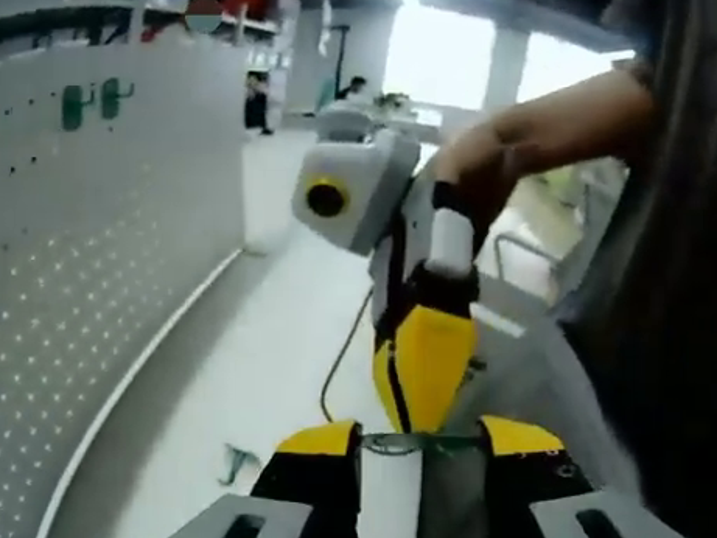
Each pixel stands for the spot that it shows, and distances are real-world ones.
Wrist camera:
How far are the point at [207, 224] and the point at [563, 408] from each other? 52.3 centimetres.
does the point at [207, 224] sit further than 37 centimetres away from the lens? Yes.
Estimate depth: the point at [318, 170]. 18.0 centimetres.
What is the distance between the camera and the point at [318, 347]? 42.2 centimetres.
